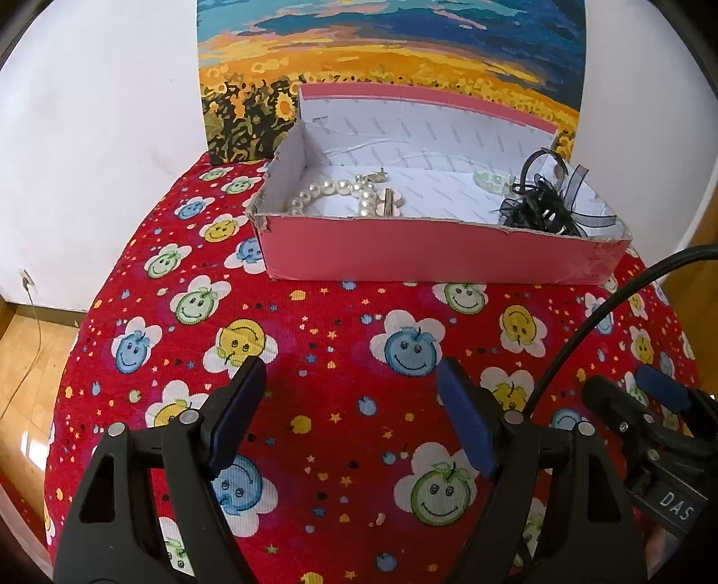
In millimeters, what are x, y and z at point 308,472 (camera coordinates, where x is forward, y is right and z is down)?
(97, -18, 77)

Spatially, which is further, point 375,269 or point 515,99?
point 515,99

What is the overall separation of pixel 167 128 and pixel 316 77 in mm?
245

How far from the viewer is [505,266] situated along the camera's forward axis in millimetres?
150

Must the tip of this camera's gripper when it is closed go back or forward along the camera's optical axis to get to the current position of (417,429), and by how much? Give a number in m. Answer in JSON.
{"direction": "back", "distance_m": 0.021}

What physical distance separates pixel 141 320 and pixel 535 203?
0.905 feet

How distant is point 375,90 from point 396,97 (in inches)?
0.80

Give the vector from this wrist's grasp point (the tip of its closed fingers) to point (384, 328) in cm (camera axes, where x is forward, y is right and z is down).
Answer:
(1.4, 1.8, -1.3)

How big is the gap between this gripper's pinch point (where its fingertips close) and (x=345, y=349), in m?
0.008

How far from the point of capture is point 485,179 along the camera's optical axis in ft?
0.85

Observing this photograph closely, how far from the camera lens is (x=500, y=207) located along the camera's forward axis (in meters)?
0.22

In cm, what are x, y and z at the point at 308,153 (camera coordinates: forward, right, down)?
(25.9, -4.3, -13.7)

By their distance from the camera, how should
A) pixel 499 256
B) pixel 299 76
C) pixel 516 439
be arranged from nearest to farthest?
pixel 516 439 < pixel 499 256 < pixel 299 76

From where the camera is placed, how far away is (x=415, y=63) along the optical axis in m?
0.22

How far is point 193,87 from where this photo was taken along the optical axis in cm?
25.8

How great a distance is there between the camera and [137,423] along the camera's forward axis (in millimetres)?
100

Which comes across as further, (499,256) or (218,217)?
(218,217)

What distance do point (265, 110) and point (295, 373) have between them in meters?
0.28

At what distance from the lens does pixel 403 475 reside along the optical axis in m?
0.10

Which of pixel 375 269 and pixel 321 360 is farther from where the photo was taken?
pixel 375 269

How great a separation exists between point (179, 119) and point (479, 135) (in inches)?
15.53

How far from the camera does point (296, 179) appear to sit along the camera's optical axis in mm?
232

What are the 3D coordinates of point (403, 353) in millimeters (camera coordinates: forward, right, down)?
(135, 26, 33)

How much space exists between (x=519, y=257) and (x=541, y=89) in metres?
0.28

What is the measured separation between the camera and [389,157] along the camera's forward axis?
0.27 metres

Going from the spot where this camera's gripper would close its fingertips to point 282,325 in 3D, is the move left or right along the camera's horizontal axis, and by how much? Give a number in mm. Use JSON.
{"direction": "left", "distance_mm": 36}

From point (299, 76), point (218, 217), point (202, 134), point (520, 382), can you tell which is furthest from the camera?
point (202, 134)
